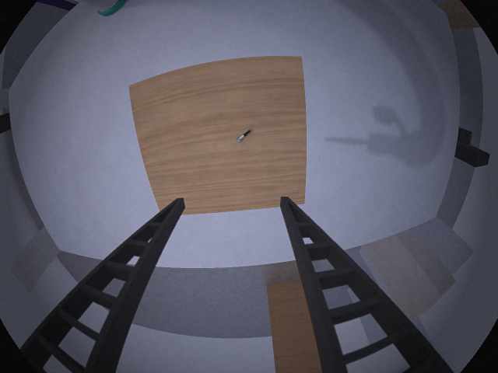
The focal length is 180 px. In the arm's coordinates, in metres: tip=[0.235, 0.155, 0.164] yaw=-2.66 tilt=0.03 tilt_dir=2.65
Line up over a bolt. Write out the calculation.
Bolt: at (243, 136)
Where the gripper would land: (239, 135)
Error right in the image ≈ 0.006 m
Error up in the image ≈ -0.002 m
Image right, in the arm's axes = (cos(yaw), sin(yaw)) = (cos(-2.66), sin(-2.66)) = (-0.886, -0.463)
Image up, in the arm's axes = (-sin(yaw), cos(yaw)) = (0.463, -0.886)
Move = error right × image right + error up × image up = 0.006 × (-0.886, -0.463) + (-0.002) × (0.463, -0.886) = (-0.006, -0.001) m
New position = tip + move = (0.235, 0.155) + (-0.006, -0.001) = (0.229, 0.154) m
Distance to move = √((-0.006)² + (-0.001)²) = 0.006 m
Lined up already (within 0.02 m)? 0.006 < 0.02, so yes
